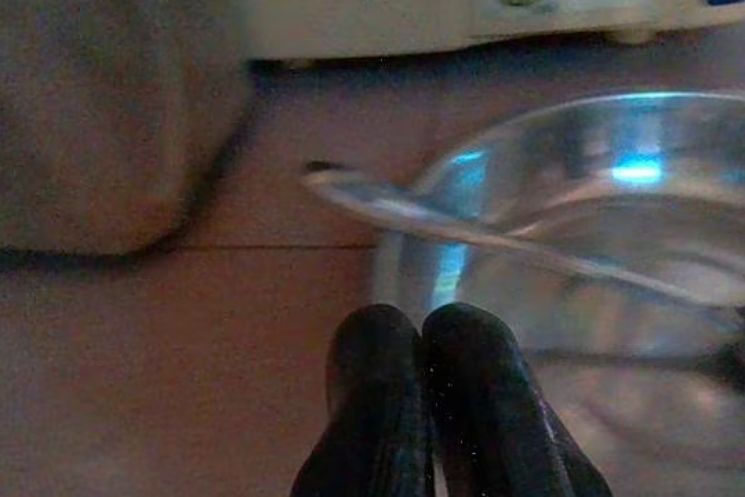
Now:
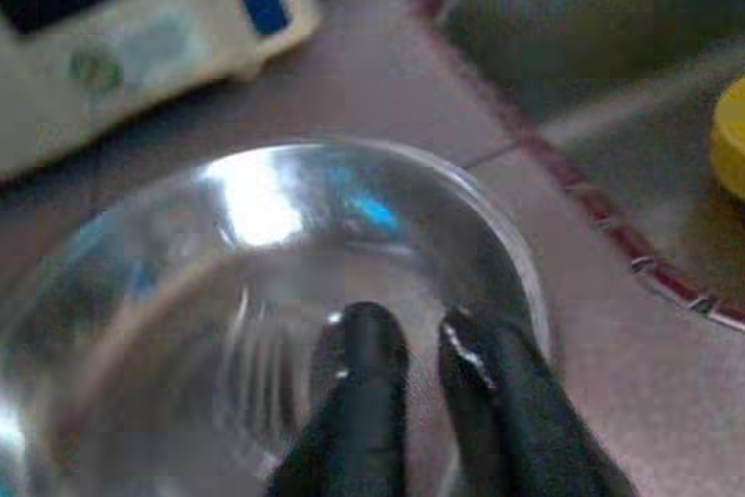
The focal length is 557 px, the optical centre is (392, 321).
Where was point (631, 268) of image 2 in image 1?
out of view
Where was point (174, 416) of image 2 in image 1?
hidden
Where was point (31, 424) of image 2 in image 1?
hidden
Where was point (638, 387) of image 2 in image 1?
out of view
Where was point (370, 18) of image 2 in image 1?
out of view
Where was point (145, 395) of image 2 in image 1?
hidden
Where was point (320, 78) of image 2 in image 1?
[736, 73]
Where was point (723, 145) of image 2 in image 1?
out of view
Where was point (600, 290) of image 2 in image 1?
out of view
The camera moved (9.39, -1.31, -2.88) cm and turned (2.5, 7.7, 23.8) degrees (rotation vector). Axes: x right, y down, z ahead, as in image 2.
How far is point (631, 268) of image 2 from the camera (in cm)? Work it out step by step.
Match in image 1: out of view, so can't triangulate
Depth by eye ≈ 16.7 cm
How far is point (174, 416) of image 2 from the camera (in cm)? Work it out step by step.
Match in image 1: hidden, so can't triangulate
Depth by eye ≈ 18.5 cm
